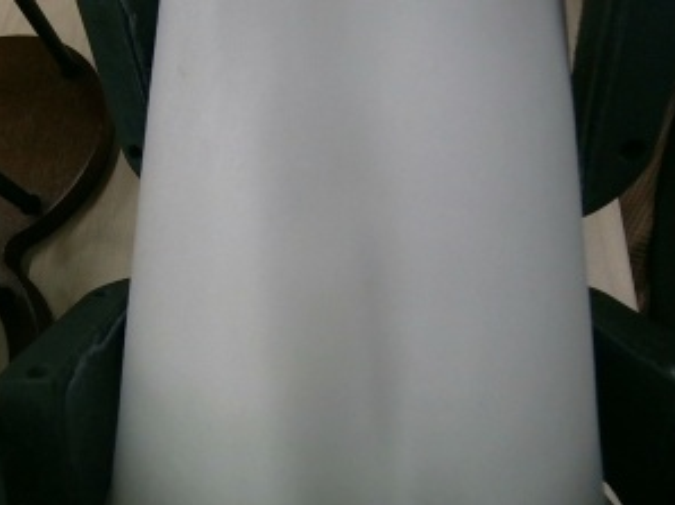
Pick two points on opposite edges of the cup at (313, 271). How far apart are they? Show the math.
True span ≈ 5.5 cm
Endpoints: (132, 271), (583, 271)
Apparent span = 583 - 132 = 451 px
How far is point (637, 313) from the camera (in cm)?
6.8
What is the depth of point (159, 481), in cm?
5.5
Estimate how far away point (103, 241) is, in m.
0.19
